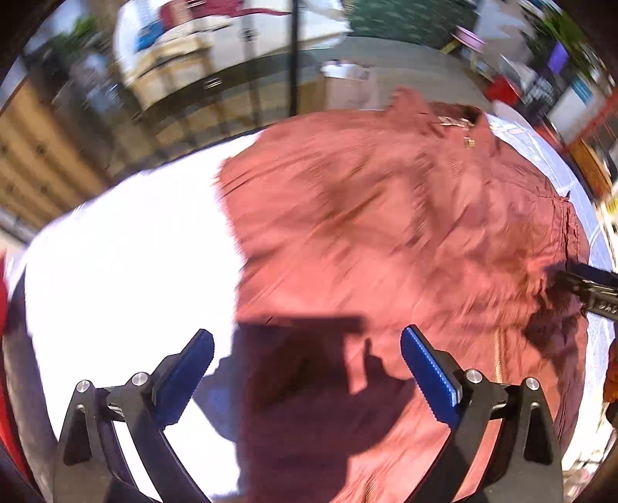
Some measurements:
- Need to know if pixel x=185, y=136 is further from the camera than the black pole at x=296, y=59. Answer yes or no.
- Yes
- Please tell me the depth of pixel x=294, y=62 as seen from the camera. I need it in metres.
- 0.533 m
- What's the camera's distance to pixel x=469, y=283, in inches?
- 6.5 in
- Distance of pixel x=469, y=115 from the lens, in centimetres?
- 23.5 cm
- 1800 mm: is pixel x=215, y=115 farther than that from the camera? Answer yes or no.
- No
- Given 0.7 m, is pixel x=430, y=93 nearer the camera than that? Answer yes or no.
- No
